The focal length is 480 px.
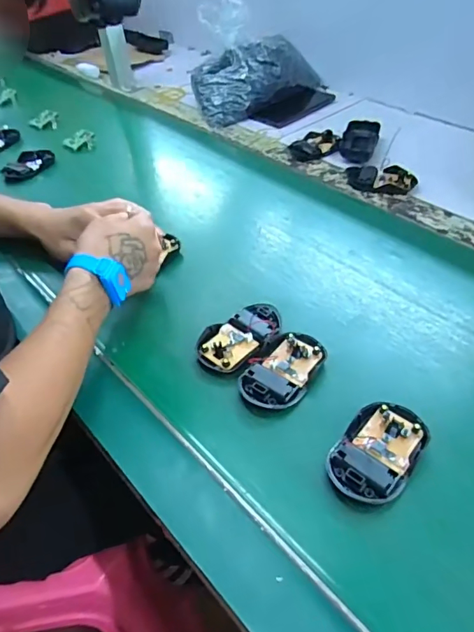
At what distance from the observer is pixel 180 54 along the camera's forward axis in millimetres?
1214

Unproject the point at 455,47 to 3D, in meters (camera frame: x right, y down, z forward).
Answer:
(0.465, -0.571, 1.023)

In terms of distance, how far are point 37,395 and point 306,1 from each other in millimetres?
1244

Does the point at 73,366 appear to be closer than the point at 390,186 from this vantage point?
Yes

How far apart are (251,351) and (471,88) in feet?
2.91

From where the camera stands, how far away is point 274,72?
86.8 cm

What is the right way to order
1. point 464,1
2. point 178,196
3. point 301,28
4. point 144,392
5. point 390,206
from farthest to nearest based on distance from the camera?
1. point 301,28
2. point 464,1
3. point 178,196
4. point 390,206
5. point 144,392

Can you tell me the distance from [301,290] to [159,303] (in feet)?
0.54

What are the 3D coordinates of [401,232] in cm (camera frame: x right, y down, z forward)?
(20.7, -10.5, 60.7)

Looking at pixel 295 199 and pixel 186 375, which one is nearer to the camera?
pixel 186 375

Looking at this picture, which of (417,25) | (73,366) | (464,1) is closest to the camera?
(73,366)

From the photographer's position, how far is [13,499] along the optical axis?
13.90 inches

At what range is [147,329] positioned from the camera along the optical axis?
0.52 m

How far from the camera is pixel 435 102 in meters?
1.12

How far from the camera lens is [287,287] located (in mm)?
557

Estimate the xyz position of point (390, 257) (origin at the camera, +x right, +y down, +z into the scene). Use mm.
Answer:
(184, -70, 575)

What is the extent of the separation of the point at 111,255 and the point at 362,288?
0.910ft

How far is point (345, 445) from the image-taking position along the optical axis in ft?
1.28

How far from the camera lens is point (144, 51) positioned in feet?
4.14

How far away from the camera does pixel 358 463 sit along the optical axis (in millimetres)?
377

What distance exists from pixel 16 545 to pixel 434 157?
86.3cm

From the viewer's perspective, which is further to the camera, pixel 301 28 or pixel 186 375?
pixel 301 28

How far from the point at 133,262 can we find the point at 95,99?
699mm
